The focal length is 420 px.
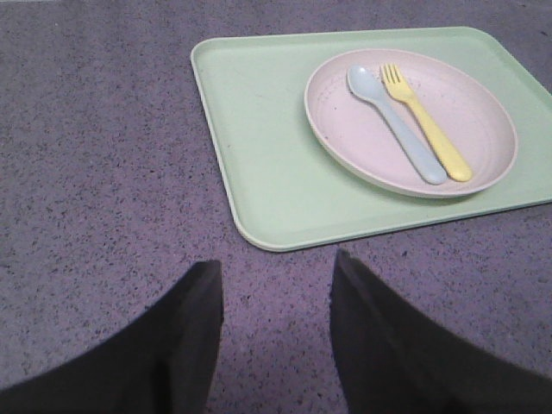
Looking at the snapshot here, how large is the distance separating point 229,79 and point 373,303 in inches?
14.81

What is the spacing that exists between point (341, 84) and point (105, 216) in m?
0.26

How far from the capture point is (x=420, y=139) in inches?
16.00

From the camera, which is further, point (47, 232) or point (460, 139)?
point (460, 139)

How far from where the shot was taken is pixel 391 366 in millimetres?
75

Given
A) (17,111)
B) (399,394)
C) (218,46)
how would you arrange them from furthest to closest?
(218,46)
(17,111)
(399,394)

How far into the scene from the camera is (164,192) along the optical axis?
338 millimetres

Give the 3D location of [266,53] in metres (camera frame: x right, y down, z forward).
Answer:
(-0.012, -0.148, 0.468)

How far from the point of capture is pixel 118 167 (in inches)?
13.73

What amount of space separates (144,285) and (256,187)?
11.7cm

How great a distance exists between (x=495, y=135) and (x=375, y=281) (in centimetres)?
36.2

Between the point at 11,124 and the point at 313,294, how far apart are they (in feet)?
0.95

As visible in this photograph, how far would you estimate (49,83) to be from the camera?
401 millimetres

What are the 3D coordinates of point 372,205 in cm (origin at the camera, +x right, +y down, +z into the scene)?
(8.0, 1.5, 35.3)

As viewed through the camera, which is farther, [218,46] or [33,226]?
[218,46]

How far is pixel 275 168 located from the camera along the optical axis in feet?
1.20

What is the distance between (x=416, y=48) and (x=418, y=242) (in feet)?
0.92

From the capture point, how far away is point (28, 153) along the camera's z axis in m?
0.35

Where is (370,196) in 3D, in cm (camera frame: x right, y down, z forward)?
(8.0, 0.7, 36.0)

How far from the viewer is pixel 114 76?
419 millimetres

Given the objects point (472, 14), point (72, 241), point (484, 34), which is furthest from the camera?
point (472, 14)

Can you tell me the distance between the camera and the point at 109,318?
0.895 feet
